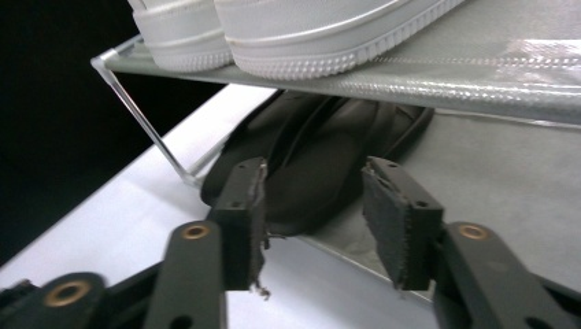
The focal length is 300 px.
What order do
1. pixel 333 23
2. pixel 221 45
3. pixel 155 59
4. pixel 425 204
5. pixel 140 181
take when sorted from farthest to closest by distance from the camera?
1. pixel 140 181
2. pixel 155 59
3. pixel 221 45
4. pixel 333 23
5. pixel 425 204

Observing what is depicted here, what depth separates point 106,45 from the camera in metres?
1.050

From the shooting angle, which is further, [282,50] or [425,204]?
[282,50]

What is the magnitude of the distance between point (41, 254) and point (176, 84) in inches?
37.44

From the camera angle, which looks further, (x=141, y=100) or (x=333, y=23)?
(x=141, y=100)

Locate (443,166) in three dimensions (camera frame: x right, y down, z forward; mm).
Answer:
(158, 3, 306)

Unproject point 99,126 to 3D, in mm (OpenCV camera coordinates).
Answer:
(-724, -141, 1124)

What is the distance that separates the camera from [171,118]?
1272 millimetres

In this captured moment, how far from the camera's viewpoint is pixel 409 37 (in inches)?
5.57

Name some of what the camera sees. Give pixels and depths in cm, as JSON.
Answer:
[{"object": "black shoes", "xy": [307, 165], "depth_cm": 32.9}, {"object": "white sneakers", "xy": [287, 34], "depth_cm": 12.2}]

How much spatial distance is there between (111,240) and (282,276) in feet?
0.849

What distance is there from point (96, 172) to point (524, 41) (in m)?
1.353

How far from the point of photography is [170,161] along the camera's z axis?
409 mm

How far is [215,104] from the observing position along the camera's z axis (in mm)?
585

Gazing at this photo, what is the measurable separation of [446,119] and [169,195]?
14.84 inches

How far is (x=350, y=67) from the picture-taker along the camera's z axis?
0.420ft

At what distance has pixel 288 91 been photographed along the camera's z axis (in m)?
0.457

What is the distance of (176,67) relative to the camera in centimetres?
18.3
